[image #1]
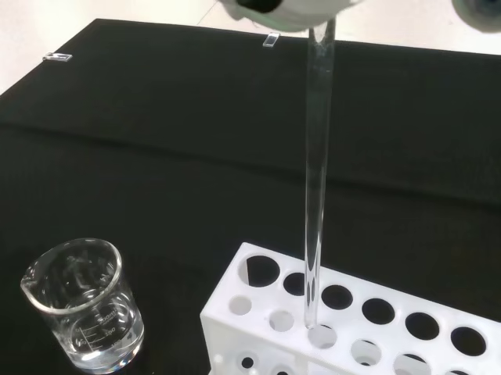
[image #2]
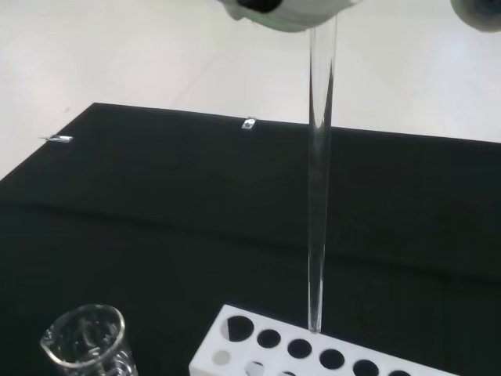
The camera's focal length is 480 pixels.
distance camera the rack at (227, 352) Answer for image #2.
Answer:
41.9 centimetres
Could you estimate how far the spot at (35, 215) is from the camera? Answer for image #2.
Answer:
72.0 centimetres
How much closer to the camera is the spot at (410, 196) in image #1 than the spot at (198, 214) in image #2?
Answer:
18.7 centimetres
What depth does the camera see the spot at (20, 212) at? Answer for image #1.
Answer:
53.7 centimetres
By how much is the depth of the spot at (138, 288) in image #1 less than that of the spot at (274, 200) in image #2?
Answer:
27.6 centimetres
